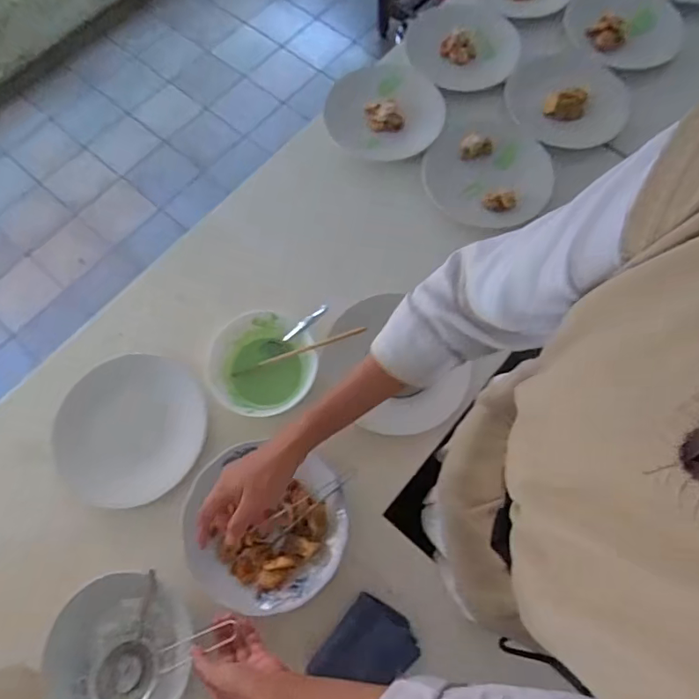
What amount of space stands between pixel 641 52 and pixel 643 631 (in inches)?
37.98

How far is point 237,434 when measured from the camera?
0.733m

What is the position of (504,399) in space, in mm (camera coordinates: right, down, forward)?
(145, 47, 466)

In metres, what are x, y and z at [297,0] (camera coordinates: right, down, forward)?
(-0.224, -1.521, 2.171)

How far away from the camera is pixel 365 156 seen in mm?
816

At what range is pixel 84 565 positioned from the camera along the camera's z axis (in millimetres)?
597

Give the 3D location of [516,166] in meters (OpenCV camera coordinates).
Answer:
(0.266, -0.292, 0.795)

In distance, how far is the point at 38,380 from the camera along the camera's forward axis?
2.274 feet

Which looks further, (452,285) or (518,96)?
(518,96)

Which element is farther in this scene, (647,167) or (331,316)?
(331,316)

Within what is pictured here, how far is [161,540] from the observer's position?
1.996ft

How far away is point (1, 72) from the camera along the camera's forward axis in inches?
74.63

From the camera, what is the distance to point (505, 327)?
41.9cm

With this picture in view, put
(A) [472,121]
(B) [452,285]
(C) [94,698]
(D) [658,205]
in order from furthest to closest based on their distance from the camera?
(A) [472,121], (C) [94,698], (B) [452,285], (D) [658,205]

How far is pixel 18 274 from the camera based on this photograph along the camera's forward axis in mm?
1604

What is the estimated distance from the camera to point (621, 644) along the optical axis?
245 mm

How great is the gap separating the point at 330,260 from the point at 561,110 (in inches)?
17.96

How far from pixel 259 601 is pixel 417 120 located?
2.476 feet

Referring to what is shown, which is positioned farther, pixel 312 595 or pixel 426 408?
pixel 426 408

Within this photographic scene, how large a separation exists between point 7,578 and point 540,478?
656mm

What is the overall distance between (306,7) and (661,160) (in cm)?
229.3

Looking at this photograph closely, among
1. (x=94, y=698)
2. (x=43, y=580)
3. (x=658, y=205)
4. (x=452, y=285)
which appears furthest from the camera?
(x=43, y=580)

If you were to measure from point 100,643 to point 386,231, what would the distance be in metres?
0.667
